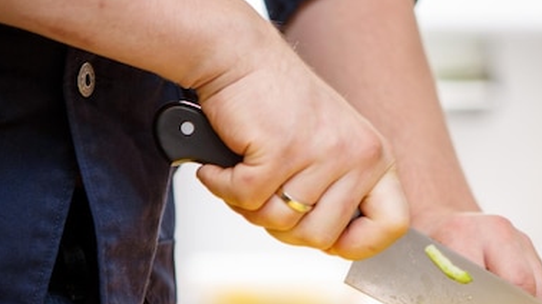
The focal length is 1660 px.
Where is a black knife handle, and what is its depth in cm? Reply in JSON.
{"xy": [189, 136], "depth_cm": 85.0}
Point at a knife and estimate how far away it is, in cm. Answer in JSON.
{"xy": [442, 287], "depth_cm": 95.8}
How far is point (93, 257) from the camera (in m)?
0.869
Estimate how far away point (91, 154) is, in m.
0.855
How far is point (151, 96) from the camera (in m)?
0.925
